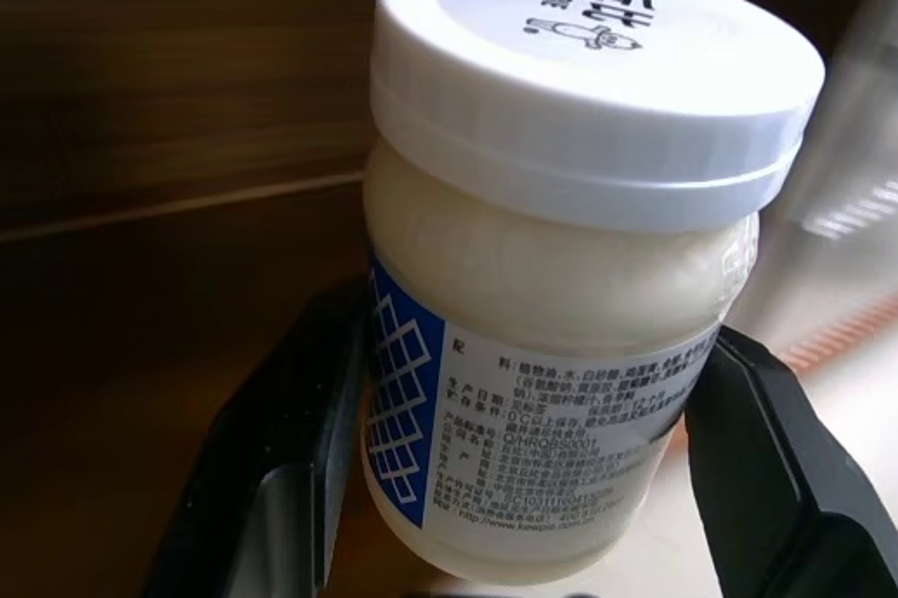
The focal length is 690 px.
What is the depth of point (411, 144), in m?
0.070
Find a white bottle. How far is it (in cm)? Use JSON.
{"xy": [592, 120], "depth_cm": 5.9}
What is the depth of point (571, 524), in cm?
9.5
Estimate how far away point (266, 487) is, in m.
0.066
